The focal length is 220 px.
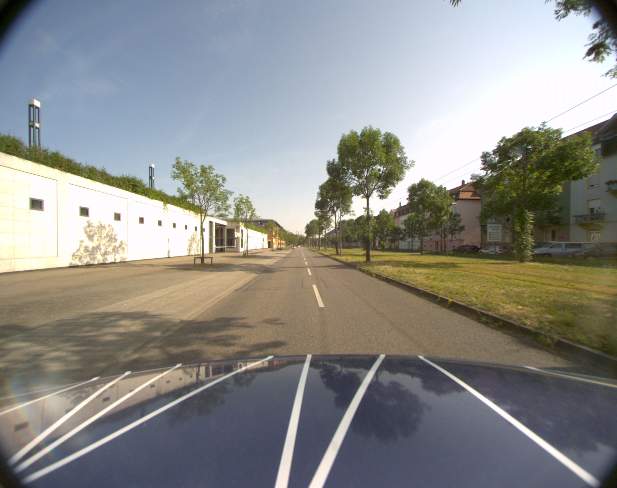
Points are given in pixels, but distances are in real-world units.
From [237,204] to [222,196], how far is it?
14.4 meters

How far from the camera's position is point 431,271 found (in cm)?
1152

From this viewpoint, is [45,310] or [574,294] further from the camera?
[574,294]

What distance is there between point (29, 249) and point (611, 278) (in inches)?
1074

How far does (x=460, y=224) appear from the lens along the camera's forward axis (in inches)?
1964

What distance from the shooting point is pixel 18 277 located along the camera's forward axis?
32.9ft

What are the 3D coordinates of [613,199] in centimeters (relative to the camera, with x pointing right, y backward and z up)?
(3561, -2544, 553)

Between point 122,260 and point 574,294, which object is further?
point 122,260

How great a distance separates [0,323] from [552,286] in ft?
50.6

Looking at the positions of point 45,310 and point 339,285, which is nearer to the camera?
point 45,310

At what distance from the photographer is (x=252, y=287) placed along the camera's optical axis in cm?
898

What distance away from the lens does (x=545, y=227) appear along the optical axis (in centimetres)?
3245

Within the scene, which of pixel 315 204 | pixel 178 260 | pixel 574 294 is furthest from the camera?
pixel 315 204

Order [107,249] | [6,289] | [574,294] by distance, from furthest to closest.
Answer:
[107,249], [6,289], [574,294]

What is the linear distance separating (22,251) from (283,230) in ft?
218

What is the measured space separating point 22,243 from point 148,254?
861cm

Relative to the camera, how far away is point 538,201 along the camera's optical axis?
25108mm

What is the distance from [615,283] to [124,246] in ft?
89.0

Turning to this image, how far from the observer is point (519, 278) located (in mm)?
9511

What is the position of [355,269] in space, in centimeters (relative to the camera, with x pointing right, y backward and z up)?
(293, -1393, -149)

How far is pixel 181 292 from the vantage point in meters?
7.67

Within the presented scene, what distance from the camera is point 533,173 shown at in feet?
44.9

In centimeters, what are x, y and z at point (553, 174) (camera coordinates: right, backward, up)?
(1486, -1321, 437)
